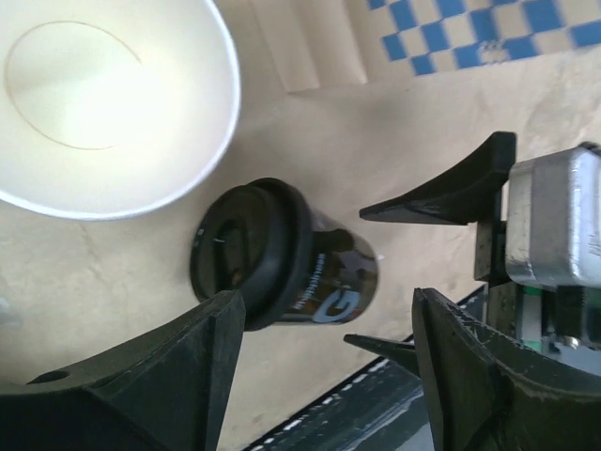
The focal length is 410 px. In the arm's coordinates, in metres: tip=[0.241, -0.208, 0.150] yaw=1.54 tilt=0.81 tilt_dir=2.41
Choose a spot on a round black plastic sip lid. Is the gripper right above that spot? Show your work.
Round black plastic sip lid: at (252, 243)
Spot straight below the gripper: (262, 254)
Offset right in the picture ≈ 0.000 m
Offset up in the picture ≈ 0.003 m
Picture right, in the arm's axes = (cos(yaw), sin(yaw)) = (cos(1.54), sin(1.54)) = (0.031, 1.000)
Picture up, in the arm's axes = (-sin(yaw), cos(yaw)) = (-1.000, 0.031)
Move = offset right × picture right + offset up × picture up = 0.000 × (0.031, 1.000) + 0.003 × (-1.000, 0.031) = (-0.003, 0.000) m
Goal = tip + move = (0.241, -0.208) + (-0.003, 0.000) = (0.238, -0.208) m
Distance to move = √((-0.003)² + 0.000²) = 0.003 m
Lined up (within 0.02 m)? 0.003 < 0.02, so yes
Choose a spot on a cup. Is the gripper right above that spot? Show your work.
Cup: at (94, 82)
Spot straight below the gripper: (262, 254)
Offset right in the picture ≈ -0.058 m
Offset up in the picture ≈ 0.083 m
Picture right, in the arm's axes = (cos(yaw), sin(yaw)) = (cos(1.54), sin(1.54)) = (0.031, 1.000)
Picture up, in the arm's axes = (-sin(yaw), cos(yaw)) = (-1.000, 0.031)
Move = offset right × picture right + offset up × picture up = -0.058 × (0.031, 1.000) + 0.083 × (-1.000, 0.031) = (-0.085, -0.055) m
Goal = tip + move = (0.241, -0.208) + (-0.085, -0.055) = (0.156, -0.263) m
Distance to move = √((-0.085)² + (-0.055)²) = 0.101 m
Lined up (within 0.02 m)? 0.101 ≥ 0.02, so no
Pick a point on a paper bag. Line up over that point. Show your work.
Paper bag: at (340, 41)
Spot straight below the gripper: (262, 254)
Offset right in the picture ≈ 0.053 m
Offset up in the picture ≈ 0.105 m
Picture right, in the arm's axes = (cos(yaw), sin(yaw)) = (cos(1.54), sin(1.54)) = (0.031, 1.000)
Picture up, in the arm's axes = (-sin(yaw), cos(yaw)) = (-1.000, 0.031)
Move = offset right × picture right + offset up × picture up = 0.053 × (0.031, 1.000) + 0.105 × (-1.000, 0.031) = (-0.103, 0.056) m
Goal = tip + move = (0.241, -0.208) + (-0.103, 0.056) = (0.138, -0.152) m
Distance to move = √((-0.103)² + 0.056²) = 0.117 m
Lined up before moving (within 0.02 m)? 0.117 ≥ 0.02, so no
